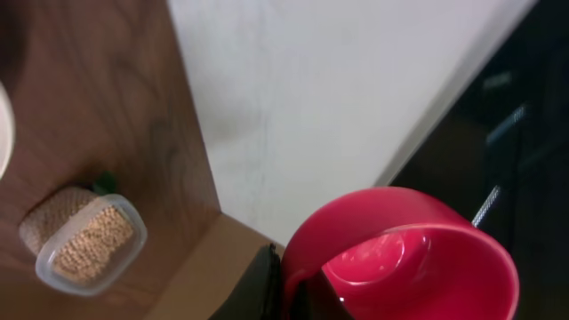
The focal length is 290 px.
Is the spot at pixel (27,63) further back in the scene than the spot at pixel (197,256)?
No

Which is the more distant of the spot at pixel (45,189) and the spot at pixel (43,36)? Tell me briefly.
The spot at pixel (45,189), it's more distant.

What's the camera depth reading for the spot at pixel (24,156)? Tell me briefly.
Somewhere near 0.303 m.

